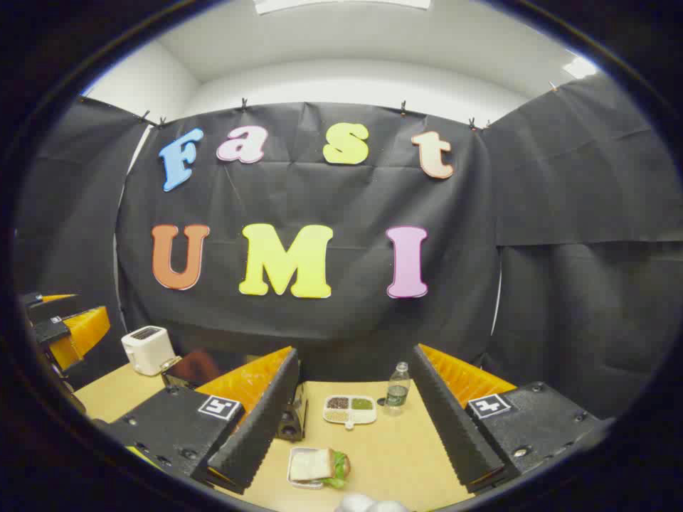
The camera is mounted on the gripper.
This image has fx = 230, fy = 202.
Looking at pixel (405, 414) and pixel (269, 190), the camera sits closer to pixel (405, 414).
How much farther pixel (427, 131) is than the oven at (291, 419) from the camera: 568 mm.
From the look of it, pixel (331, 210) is 888 mm from the camera.
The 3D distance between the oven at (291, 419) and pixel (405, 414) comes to 353 mm.
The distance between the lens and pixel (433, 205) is 872 mm.
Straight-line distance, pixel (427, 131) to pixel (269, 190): 825 mm.
